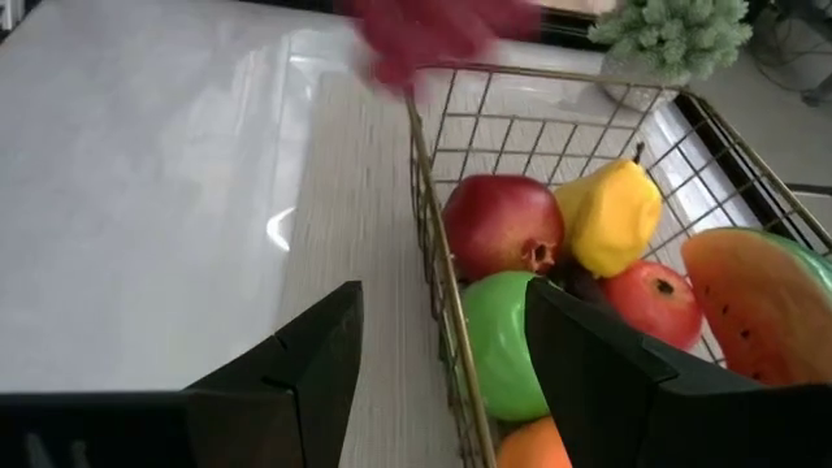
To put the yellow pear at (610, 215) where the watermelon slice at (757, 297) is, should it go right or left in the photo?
right
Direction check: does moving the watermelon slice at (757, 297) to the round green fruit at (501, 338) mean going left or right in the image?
left
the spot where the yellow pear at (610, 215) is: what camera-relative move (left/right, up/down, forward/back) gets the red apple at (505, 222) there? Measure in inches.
right by 2.3 inches, then up by 0.2 inches, then back by 0.5 inches
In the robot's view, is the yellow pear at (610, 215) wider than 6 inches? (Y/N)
N
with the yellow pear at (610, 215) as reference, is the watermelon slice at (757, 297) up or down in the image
down
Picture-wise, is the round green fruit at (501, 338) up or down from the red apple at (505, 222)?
down
